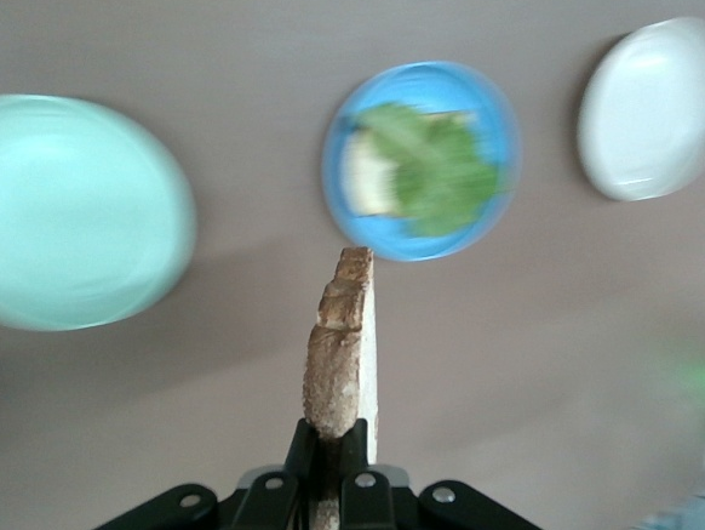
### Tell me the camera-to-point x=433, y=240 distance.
About 20.2 inches

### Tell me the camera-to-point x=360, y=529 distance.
About 3.6 inches

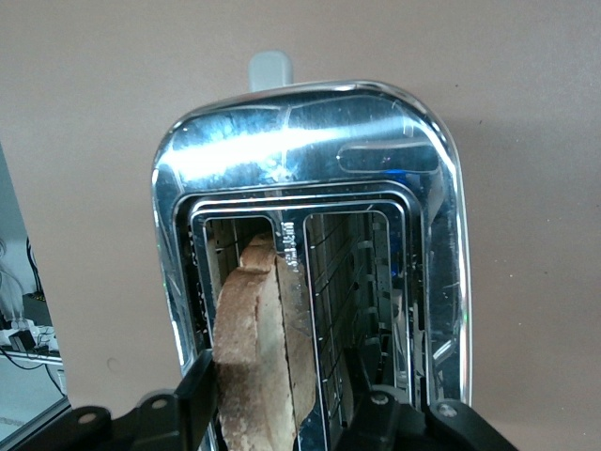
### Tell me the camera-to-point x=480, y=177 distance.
About 11.9 inches

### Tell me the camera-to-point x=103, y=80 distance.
About 15.1 inches

